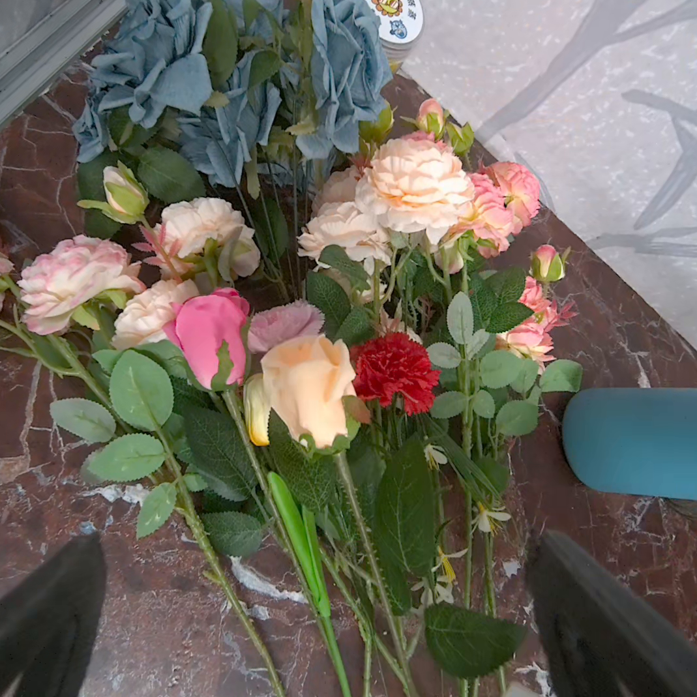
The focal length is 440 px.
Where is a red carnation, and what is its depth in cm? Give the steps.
Position in the image: (394, 369)
Opposite edges: (385, 406), (407, 336)
Span in pixels = √((407 - 385)² + (406 - 336)²) = 73 px
Actual span ≈ 5.0 cm
Distance = focal length · actual span / span in pixels = 440 · 5.0 / 73 = 30.1 cm
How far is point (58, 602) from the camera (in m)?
0.079
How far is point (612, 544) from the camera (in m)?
0.471
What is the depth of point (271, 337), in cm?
28.9
